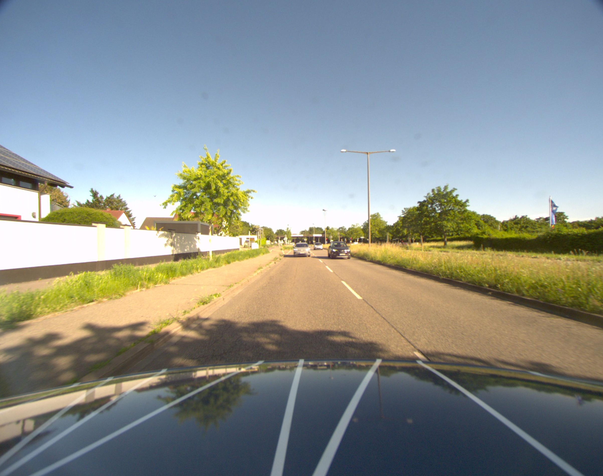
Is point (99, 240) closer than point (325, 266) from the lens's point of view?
Yes

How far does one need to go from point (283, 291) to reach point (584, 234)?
32369 mm

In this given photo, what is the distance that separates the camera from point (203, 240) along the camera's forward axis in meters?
20.1

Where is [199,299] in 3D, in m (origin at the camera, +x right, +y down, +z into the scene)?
(-2.74, 1.65, 6.10)

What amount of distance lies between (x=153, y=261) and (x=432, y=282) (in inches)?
571

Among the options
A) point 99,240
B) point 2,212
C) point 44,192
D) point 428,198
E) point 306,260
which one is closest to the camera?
point 99,240

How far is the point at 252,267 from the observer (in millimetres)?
14227

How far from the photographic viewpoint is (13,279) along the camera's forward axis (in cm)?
689

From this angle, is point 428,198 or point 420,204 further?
point 420,204

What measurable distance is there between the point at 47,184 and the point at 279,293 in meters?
15.1

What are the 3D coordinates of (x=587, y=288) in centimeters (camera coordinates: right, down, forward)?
(693, 124, 548)

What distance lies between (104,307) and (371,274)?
10.4 meters

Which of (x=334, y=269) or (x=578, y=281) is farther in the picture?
(x=334, y=269)

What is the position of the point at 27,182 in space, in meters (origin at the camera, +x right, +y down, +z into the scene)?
(-14.63, -2.93, 12.34)

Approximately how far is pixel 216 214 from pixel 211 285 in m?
5.93

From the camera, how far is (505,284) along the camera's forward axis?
6642mm

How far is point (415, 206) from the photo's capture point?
5442 cm

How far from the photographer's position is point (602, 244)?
836 inches

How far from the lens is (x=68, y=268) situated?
853cm

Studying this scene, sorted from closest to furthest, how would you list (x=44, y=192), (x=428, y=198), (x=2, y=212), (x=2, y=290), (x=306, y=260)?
1. (x=2, y=290)
2. (x=2, y=212)
3. (x=44, y=192)
4. (x=306, y=260)
5. (x=428, y=198)

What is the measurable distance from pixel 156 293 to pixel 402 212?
6705 centimetres

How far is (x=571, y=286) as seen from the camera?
17.1ft

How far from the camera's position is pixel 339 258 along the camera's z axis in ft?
76.9
